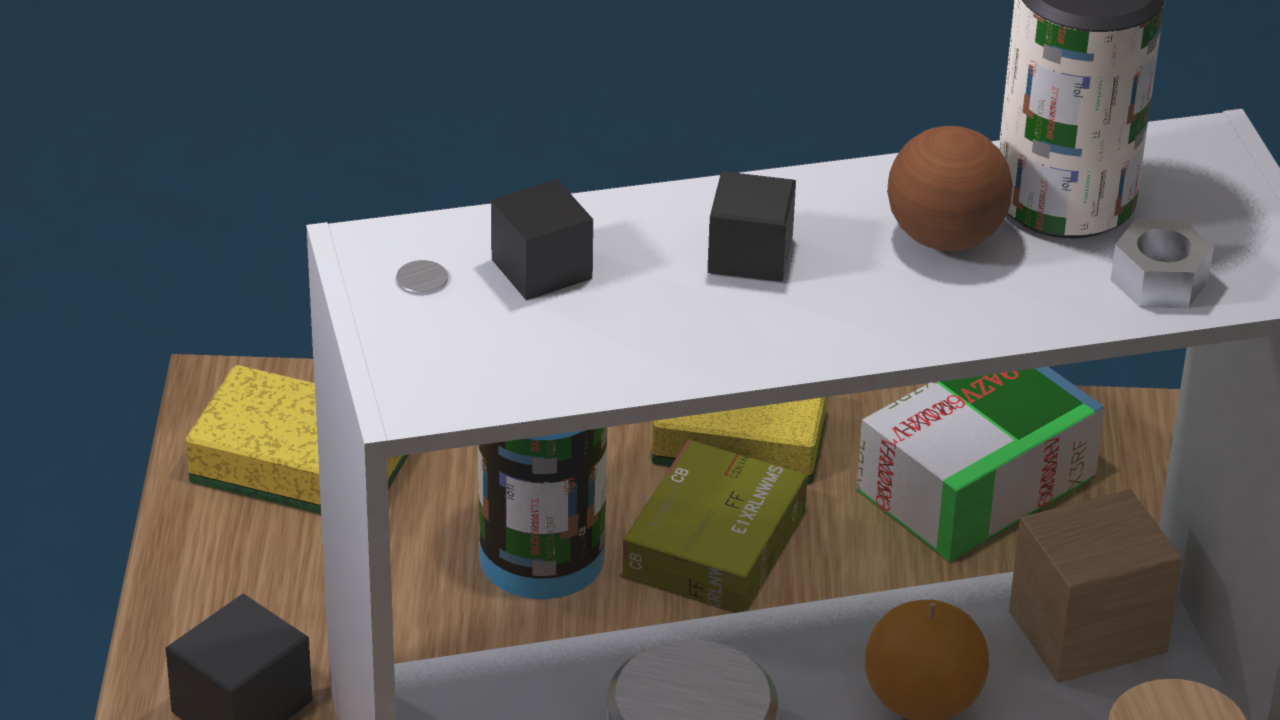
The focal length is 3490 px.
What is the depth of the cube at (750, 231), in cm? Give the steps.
Actual size: about 4.7 cm
Opposite edges: (745, 277), (757, 175)
Size in pixels = sqrt((757 - 745)^2 + (277 - 175)^2) = 103 px
Depth = focal length * actual size / size in pixels = 3490 * 4.7 / 103 = 159.3 cm
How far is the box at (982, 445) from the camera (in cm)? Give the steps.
Actual size: about 12.7 cm
Opposite edges: (878, 506), (1079, 389)
Size in pixels = sqrt((1079 - 878)^2 + (506 - 389)^2) = 233 px
Depth = focal length * actual size / size in pixels = 3490 * 12.7 / 233 = 190.2 cm
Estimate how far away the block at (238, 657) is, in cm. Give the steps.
Actual size: about 7.1 cm
Opposite edges: (167, 661), (309, 654)
Size in pixels = sqrt((309 - 167)^2 + (661 - 654)^2) = 142 px
Depth = focal length * actual size / size in pixels = 3490 * 7.1 / 142 = 174.5 cm
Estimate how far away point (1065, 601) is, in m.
1.753
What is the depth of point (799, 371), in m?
1.526
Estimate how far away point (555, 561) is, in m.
1.826
